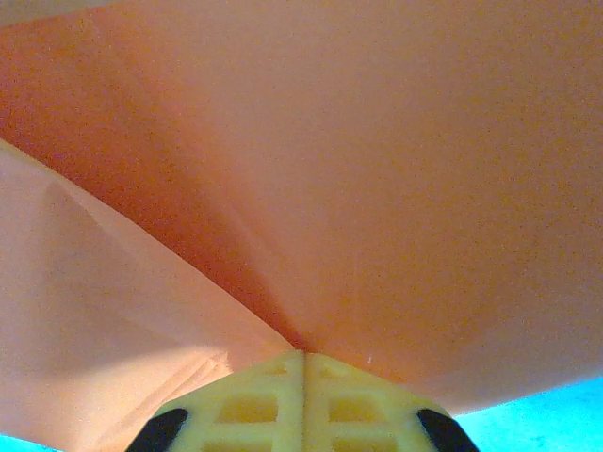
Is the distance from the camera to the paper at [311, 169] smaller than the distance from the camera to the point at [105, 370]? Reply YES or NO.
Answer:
YES
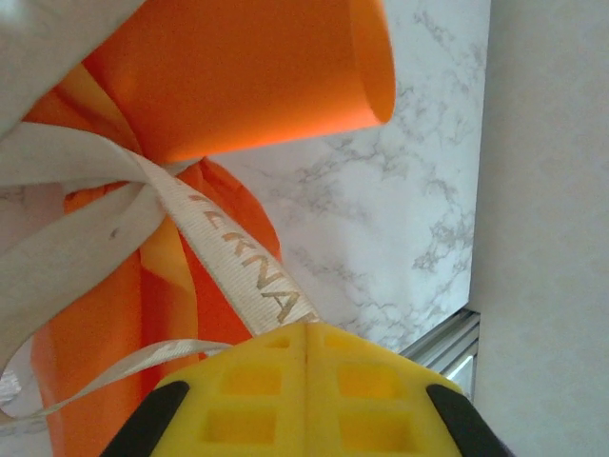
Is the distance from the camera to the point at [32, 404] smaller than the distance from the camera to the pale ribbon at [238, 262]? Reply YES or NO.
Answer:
NO
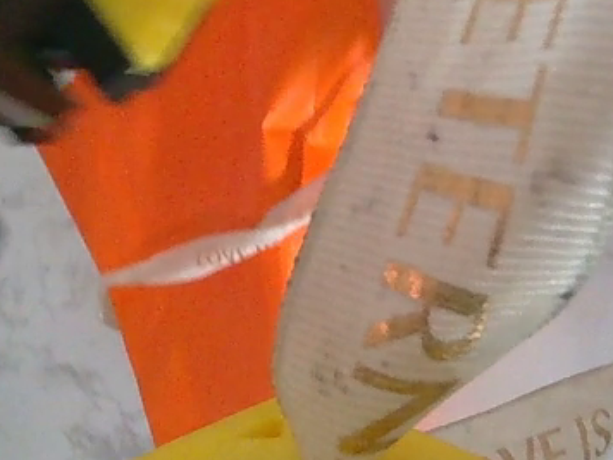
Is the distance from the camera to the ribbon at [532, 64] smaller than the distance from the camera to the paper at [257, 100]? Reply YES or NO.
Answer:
YES
